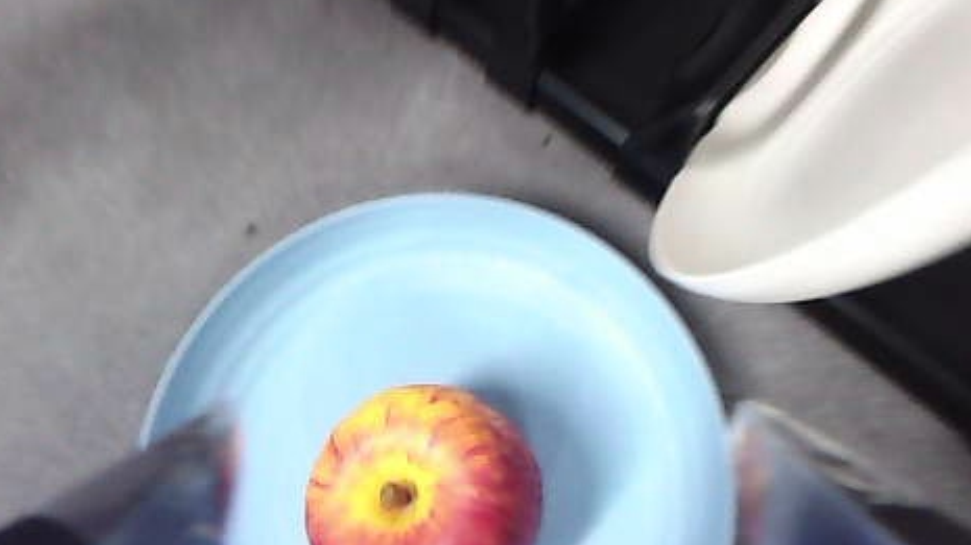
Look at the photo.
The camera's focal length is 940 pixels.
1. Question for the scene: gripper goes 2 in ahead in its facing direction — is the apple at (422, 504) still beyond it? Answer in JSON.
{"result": true}
